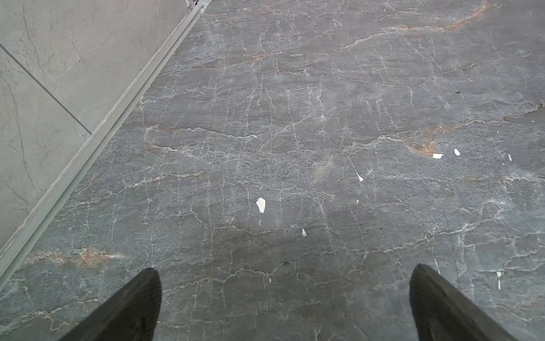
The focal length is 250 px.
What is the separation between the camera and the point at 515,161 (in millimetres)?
170

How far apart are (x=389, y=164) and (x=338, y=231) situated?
62 millimetres

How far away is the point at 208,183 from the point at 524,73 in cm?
28.5

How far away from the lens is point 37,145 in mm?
260

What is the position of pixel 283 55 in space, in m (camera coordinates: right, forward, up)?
(0.013, 0.263, 0.116)

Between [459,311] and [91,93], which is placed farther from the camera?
[91,93]

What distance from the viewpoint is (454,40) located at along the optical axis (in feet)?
0.78

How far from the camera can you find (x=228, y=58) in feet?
0.90

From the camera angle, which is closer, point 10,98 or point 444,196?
point 444,196

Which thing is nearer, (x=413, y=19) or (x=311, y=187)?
(x=311, y=187)

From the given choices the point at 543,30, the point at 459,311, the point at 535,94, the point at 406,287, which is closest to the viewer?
the point at 459,311

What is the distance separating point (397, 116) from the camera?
202 mm

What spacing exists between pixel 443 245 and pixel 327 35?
8.70 inches

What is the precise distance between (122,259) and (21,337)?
59 mm

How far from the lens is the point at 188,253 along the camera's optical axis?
174mm

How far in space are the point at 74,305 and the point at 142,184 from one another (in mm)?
77

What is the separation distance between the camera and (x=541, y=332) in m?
0.13

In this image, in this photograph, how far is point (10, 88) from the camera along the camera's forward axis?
0.23 m

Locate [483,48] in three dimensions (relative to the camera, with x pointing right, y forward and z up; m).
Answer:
(0.207, 0.227, 0.111)

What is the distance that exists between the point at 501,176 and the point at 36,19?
40.6 centimetres

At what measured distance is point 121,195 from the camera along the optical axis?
20.5 centimetres

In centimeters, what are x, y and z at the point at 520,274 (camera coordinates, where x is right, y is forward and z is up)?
(13.6, 13.9, -5.3)

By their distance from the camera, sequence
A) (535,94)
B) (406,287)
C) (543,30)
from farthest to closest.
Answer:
1. (543,30)
2. (535,94)
3. (406,287)
